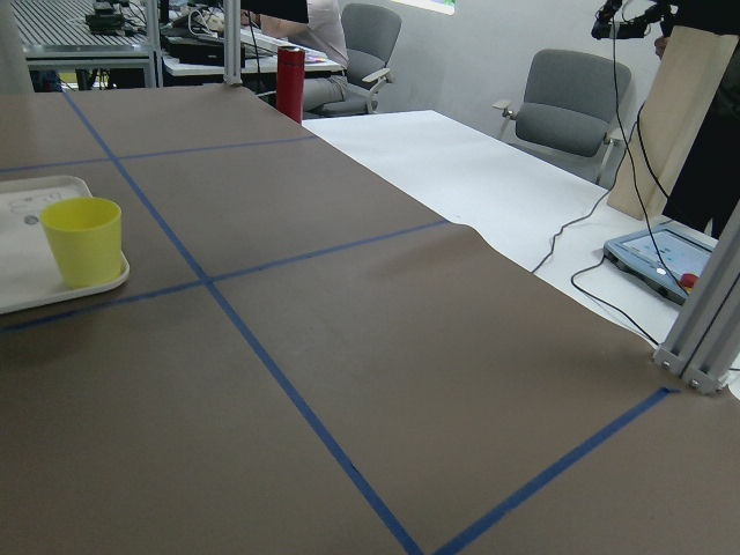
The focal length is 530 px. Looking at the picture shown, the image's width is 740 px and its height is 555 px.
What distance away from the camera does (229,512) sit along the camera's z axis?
39.3 cm

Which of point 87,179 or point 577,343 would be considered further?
point 87,179

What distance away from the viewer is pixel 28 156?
86.0 cm

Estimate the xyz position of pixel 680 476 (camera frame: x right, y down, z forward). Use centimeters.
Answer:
(27.4, 17.9, 47.2)

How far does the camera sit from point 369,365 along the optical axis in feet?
1.791

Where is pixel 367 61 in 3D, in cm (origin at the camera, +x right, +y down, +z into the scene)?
(-2.4, -121.9, 304.5)

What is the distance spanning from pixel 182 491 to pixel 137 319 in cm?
22.2

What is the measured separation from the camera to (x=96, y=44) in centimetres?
170.8

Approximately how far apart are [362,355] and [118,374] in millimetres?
233

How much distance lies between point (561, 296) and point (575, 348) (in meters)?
0.108

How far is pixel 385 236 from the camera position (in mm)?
783

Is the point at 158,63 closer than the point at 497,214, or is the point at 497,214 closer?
the point at 497,214

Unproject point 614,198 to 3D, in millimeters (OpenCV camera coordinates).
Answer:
(569, -181, 1251)

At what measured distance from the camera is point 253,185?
873 mm

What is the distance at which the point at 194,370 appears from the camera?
0.509 metres

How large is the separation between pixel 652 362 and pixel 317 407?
1.261ft

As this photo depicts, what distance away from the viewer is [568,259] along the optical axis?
102.1 cm

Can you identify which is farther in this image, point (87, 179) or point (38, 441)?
point (87, 179)

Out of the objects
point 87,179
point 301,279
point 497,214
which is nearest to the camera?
point 301,279

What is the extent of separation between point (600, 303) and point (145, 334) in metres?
0.715

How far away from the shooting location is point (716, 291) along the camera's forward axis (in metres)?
0.529

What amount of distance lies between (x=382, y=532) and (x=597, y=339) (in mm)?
370

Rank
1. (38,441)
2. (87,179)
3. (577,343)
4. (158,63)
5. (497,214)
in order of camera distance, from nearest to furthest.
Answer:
(38,441)
(577,343)
(87,179)
(497,214)
(158,63)
